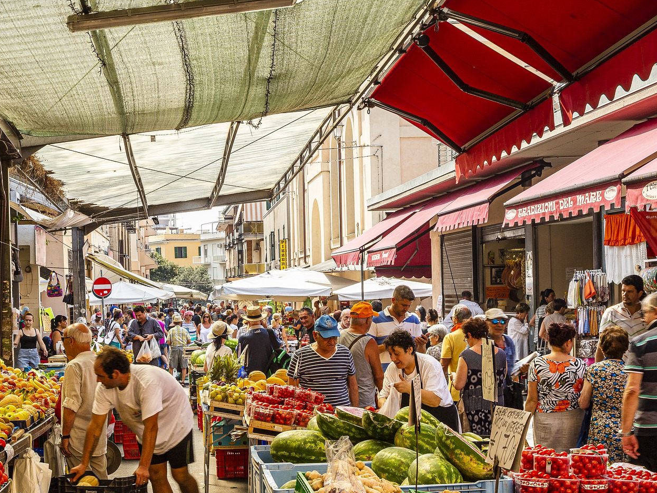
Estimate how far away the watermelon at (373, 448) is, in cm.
561.3
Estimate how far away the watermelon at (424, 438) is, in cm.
532.8
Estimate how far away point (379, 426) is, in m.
5.688
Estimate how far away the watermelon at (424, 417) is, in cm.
582.2
